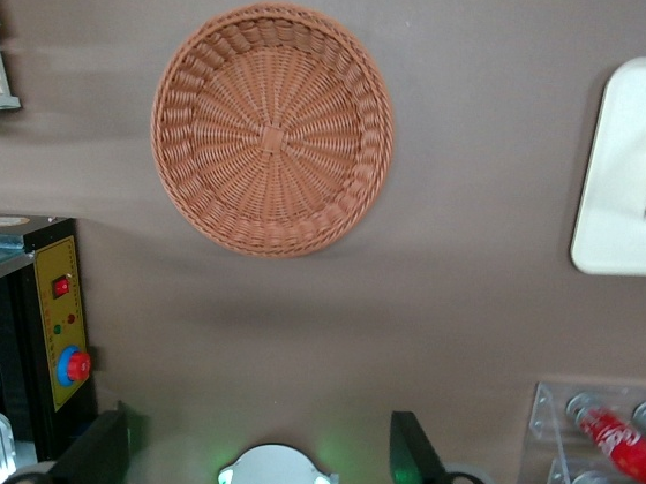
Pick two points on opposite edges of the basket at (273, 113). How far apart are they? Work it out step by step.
Physical size: about 29.0 cm
Opposite edges: (151, 130), (392, 130)
Size in pixels = 392 - 151 = 241 px
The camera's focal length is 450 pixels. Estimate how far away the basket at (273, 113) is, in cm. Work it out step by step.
Depth = focal length * physical size / size in pixels = 450 * 29.0 / 241 = 54.1 cm
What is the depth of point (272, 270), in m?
0.645
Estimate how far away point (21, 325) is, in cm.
54.6
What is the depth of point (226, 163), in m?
0.589
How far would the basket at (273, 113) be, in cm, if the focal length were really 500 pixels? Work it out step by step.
Depth = focal length * physical size / size in pixels = 500 * 29.0 / 241 = 60.2 cm
